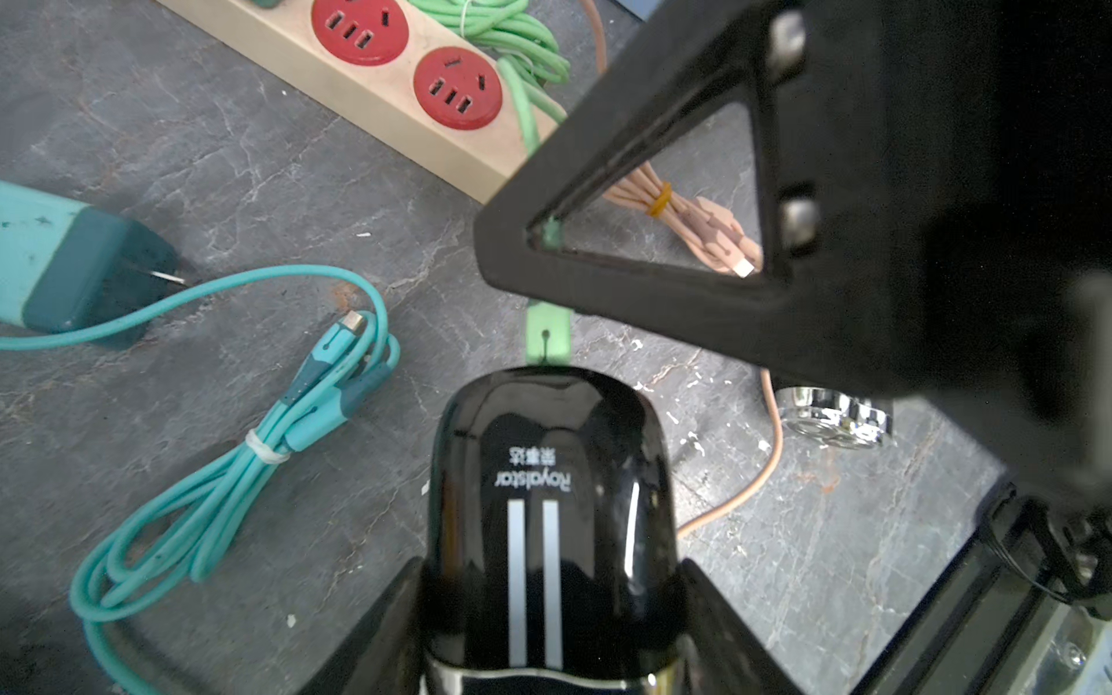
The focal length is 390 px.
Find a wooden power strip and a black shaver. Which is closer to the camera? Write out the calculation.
Wooden power strip: pixel (372, 91), depth ≈ 15.8 cm
Black shaver: pixel (551, 482), depth ≈ 7.7 cm
Depths: 7.7 < 15.8
Closer to the camera: black shaver
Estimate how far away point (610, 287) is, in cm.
7.5
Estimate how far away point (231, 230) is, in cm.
16.0
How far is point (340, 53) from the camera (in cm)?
15.5
